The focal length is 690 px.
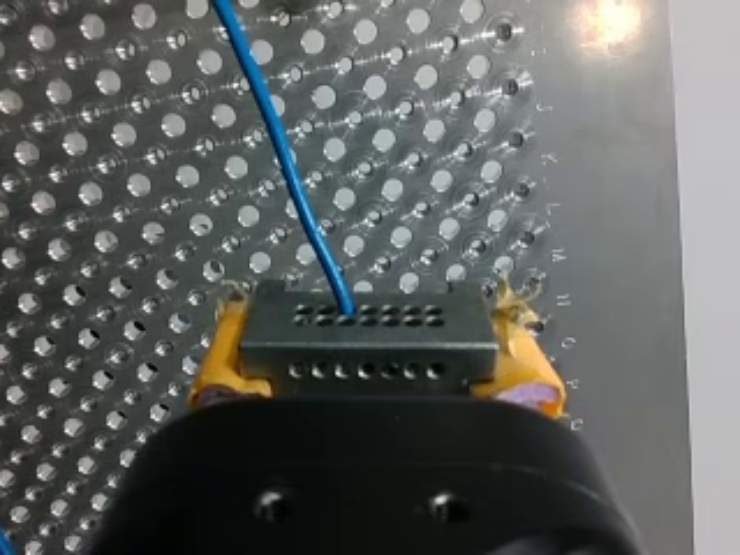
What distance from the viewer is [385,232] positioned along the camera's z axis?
1.037 feet

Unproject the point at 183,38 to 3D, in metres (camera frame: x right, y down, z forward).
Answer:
(-0.078, -0.100, 0.295)

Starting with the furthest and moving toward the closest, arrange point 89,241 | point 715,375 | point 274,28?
point 715,375 > point 89,241 > point 274,28

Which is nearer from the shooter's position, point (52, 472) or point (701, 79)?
point (701, 79)

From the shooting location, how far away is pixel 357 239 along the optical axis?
317 millimetres

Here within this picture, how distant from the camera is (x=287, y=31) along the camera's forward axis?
0.294 meters

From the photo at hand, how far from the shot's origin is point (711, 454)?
0.361m

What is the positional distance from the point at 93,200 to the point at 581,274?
224 mm

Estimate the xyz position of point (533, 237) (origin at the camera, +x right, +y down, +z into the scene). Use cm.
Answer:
(7.4, -1.8, 31.6)

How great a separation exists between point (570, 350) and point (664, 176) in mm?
89

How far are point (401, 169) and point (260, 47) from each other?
0.257ft

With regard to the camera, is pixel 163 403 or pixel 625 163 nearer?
pixel 625 163

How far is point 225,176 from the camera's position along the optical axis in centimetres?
31.1

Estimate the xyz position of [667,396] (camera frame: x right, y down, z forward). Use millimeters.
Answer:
(144, 58, 338)

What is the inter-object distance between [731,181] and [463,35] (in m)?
0.144

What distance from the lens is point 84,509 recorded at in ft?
1.174

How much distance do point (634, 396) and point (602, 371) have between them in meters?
0.021

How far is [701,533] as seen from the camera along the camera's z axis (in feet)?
1.215

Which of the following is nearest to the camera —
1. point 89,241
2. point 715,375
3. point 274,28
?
point 274,28

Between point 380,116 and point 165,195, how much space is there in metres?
0.102

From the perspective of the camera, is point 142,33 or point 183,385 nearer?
point 142,33

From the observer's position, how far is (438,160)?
1.007 feet

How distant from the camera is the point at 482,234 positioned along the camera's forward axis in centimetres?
31.6
